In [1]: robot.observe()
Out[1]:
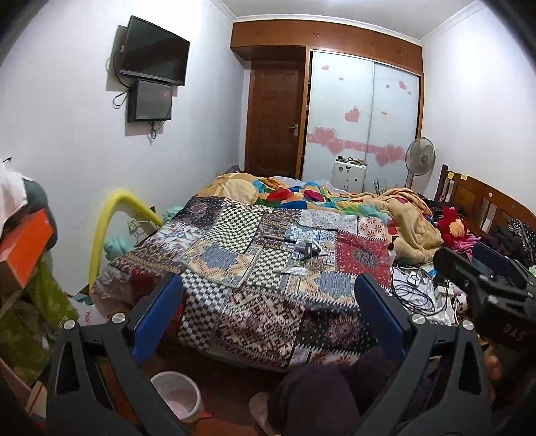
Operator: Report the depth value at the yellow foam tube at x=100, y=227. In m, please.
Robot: roughly 0.93 m
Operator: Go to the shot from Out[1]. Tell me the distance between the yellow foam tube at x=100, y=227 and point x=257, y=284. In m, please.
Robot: roughly 1.04 m
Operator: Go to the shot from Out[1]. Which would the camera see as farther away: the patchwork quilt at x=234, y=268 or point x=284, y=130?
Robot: point x=284, y=130
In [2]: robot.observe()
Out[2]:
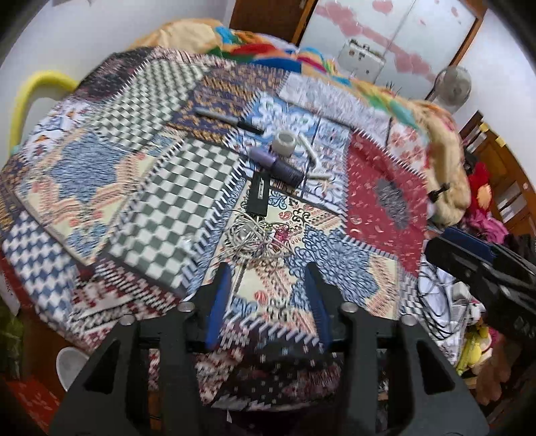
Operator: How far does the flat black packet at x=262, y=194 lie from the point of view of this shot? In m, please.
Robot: roughly 0.26 m
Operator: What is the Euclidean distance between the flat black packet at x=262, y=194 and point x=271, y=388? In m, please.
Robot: roughly 0.25 m
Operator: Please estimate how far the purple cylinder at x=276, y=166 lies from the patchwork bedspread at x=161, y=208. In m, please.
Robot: roughly 0.16 m
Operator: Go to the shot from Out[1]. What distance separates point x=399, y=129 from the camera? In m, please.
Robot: roughly 2.03 m
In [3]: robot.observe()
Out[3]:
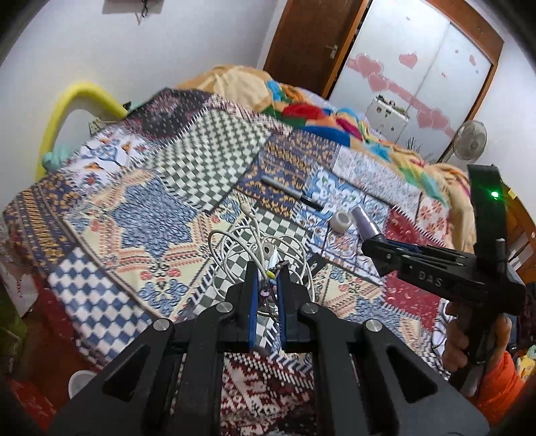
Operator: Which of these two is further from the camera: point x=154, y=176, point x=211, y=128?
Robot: point x=211, y=128
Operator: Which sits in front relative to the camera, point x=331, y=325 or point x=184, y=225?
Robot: point x=331, y=325
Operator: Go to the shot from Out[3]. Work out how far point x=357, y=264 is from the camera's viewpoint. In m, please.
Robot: roughly 0.33 m
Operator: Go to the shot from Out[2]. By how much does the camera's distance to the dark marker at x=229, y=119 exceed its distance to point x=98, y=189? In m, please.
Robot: roughly 0.11 m
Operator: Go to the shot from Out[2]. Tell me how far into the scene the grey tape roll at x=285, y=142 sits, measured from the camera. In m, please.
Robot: roughly 0.30 m
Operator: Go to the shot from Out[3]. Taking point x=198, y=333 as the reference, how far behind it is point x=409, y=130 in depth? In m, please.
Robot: roughly 1.56 m
